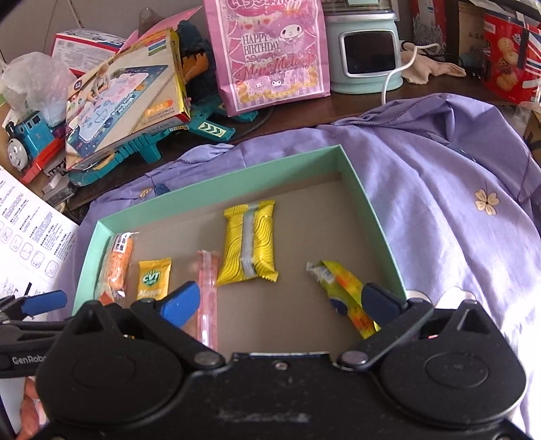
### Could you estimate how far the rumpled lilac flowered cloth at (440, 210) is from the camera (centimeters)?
26.1

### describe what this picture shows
A black gripper reaches over an open green-rimmed box holding several small snack packets, set on a lilac flowered cloth with assorted clutter behind it.

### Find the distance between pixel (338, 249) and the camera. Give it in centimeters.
26.9

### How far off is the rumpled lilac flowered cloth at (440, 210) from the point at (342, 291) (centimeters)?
16.7

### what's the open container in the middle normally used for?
It's normally used for holding or storing small items.

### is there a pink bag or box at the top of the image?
Yes, there's a pink one standing at the top, near the middle.

